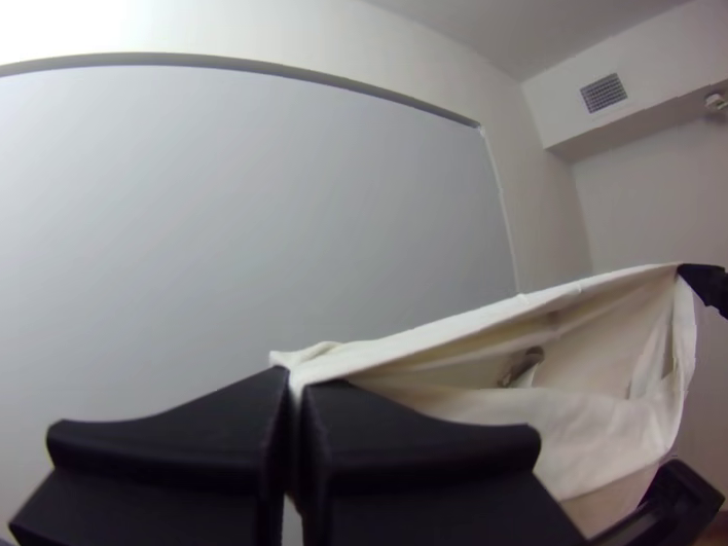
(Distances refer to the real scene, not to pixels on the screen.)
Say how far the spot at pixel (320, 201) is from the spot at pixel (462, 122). Roughly 21.1 inches in a straight line.
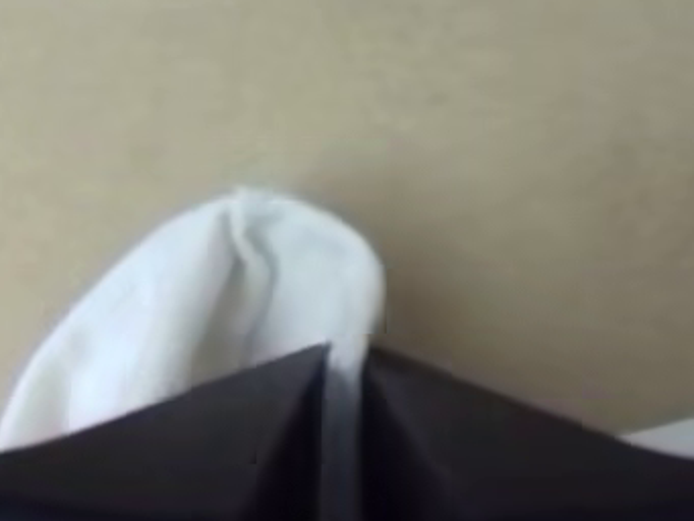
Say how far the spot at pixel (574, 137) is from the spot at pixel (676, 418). Roughly 2.3 inches in a straight line.
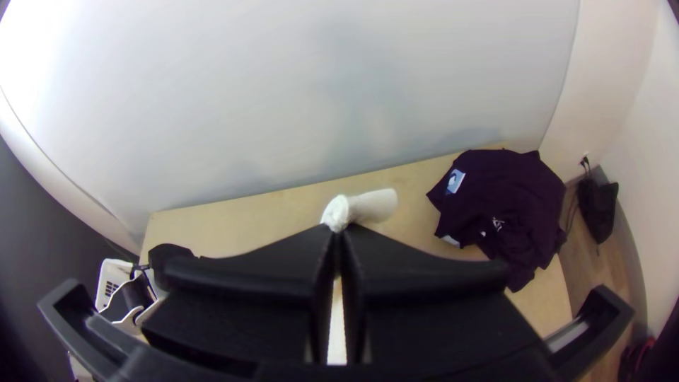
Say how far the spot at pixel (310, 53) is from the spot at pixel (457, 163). Roughly 14.2 inches in a straight line.
